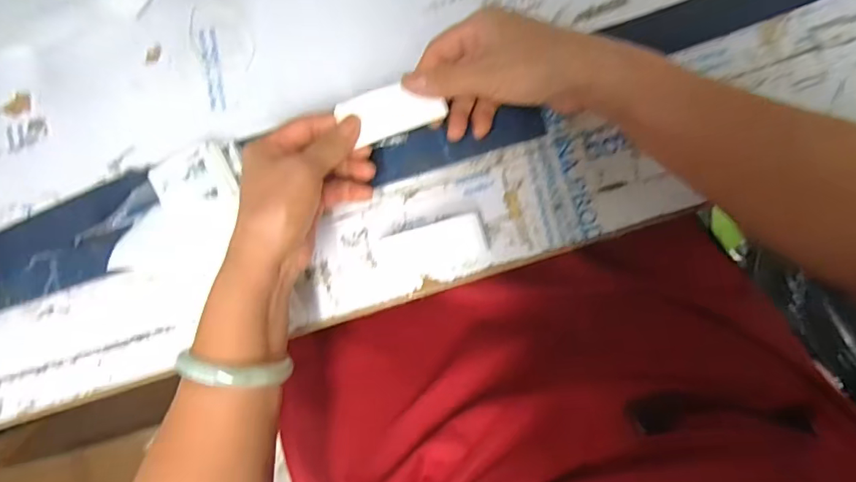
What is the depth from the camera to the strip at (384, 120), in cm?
34.4
